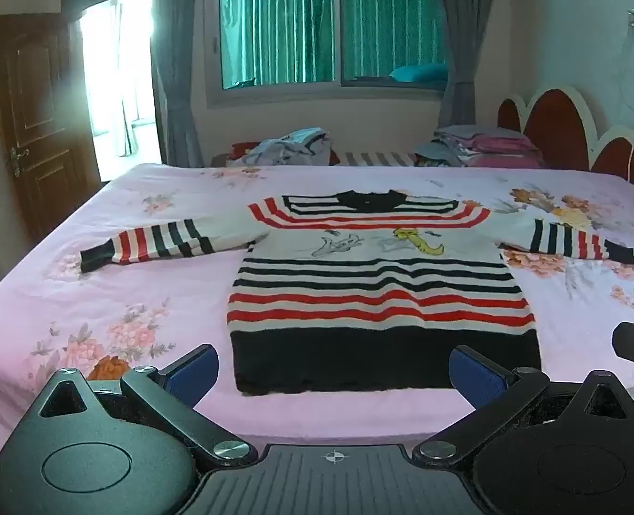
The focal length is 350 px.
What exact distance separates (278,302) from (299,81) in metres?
2.147

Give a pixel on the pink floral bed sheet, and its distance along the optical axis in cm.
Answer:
(138, 296), 51.9 cm

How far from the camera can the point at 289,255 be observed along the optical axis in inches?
23.80

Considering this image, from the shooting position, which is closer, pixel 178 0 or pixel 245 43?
pixel 178 0

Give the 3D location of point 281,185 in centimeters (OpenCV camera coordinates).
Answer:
(-9.3, -18.8, 90.5)

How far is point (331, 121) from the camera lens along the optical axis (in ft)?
7.328

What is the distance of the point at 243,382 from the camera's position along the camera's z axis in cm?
36.9

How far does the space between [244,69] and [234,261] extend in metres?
2.099

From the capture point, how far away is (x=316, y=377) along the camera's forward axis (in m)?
0.371

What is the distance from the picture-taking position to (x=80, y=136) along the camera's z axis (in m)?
2.167

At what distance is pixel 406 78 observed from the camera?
88.60 inches

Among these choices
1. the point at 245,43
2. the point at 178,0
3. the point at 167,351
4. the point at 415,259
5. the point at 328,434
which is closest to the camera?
the point at 328,434

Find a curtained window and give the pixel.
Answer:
(321, 28)

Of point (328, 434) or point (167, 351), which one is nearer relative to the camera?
point (328, 434)

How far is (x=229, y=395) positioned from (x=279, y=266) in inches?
10.23

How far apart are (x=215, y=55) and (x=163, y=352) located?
87.79 inches

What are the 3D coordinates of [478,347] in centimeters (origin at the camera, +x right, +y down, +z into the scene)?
(19.9, 11.2, 39.5)

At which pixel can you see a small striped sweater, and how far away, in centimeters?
(378, 287), 51.7 centimeters

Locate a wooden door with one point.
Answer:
(39, 127)

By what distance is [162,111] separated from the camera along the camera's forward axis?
2071mm

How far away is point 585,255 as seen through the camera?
1.832ft
